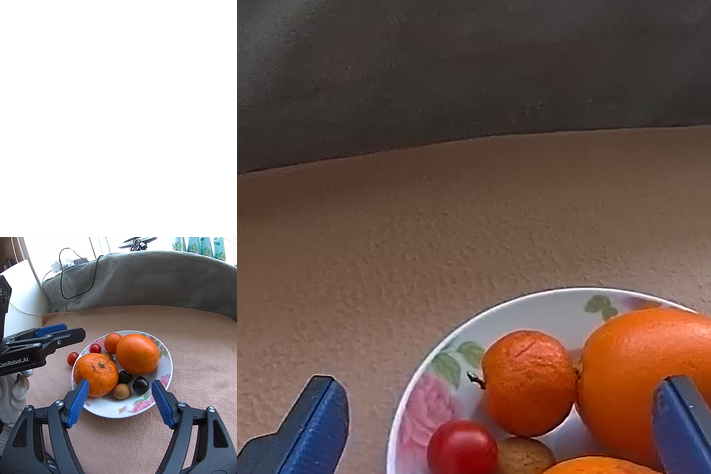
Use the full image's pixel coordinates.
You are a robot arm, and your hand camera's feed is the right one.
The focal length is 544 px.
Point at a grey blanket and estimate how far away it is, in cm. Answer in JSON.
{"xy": [334, 28], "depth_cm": 24.9}
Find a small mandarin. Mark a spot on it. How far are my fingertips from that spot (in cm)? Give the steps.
Where the fingertips would meet: pixel (500, 384), depth ≈ 13.1 cm
Small mandarin: pixel (529, 379), depth ≈ 19.0 cm
Forward = object depth − fingertip depth = 19.0 − 13.1 = 5.9 cm
Right of the fingertips ≈ 1.0 cm
Down from the fingertips ≈ 1.4 cm
Straight-line distance = √(forward² + right² + down²) = √(5.9² + 1.0² + 1.4²) = 6.1 cm
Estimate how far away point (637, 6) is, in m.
0.323
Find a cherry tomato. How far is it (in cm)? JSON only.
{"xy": [461, 454], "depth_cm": 17.4}
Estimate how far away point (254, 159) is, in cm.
28.1
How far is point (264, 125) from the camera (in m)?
0.265
